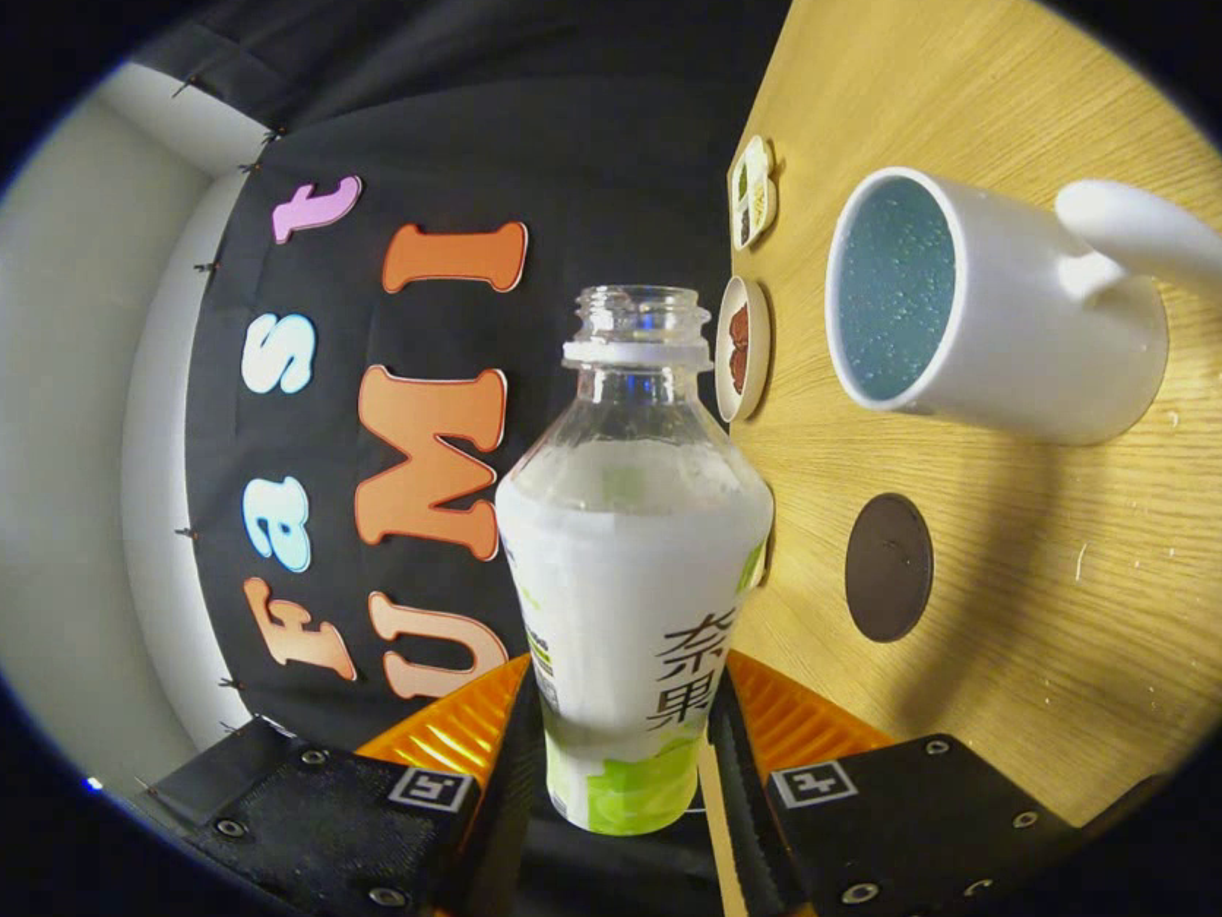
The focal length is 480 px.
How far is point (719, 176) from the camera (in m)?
0.74
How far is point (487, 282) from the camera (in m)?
0.77
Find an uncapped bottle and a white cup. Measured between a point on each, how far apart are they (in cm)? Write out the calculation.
Uncapped bottle: at (632, 552), depth ≈ 8.3 cm
White cup: at (994, 310), depth ≈ 7.3 cm
Gap in the image plane ≈ 9.2 cm
Depth gap = 8.3 − 7.3 = 1.0 cm
Total distance = √(gap in the image plane² + depth gap²) = √(9.2² + 1.0²) = 9.3 cm
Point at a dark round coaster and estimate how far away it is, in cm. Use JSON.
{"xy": [889, 566], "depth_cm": 24.6}
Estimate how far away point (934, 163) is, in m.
0.20
